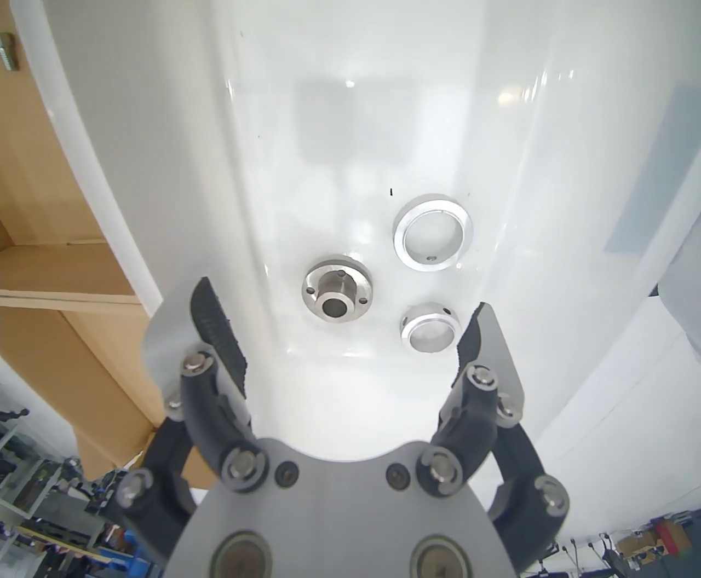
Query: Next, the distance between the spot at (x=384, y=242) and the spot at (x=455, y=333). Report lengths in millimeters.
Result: 96 millimetres
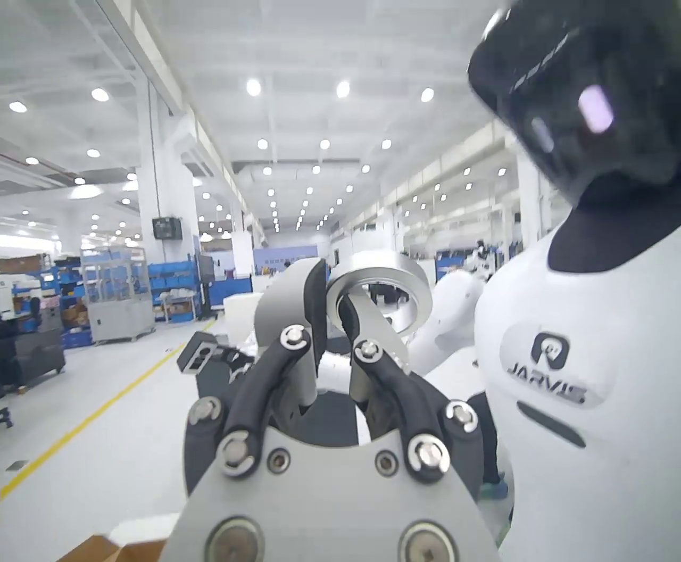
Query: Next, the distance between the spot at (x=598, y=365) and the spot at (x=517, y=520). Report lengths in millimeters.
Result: 289 millimetres
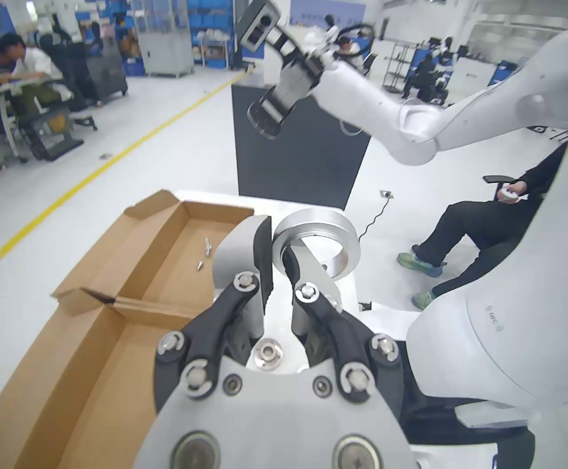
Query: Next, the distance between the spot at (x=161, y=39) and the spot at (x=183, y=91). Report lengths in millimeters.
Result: 1681 millimetres
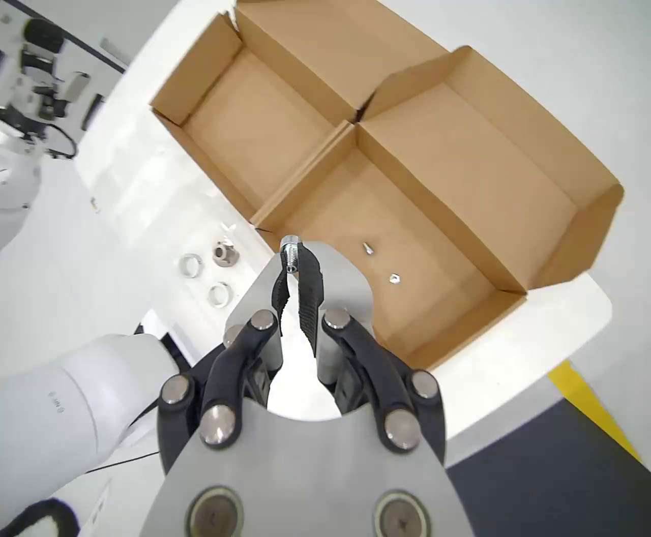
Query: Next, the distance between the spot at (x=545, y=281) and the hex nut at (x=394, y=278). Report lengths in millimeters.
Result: 186 millimetres
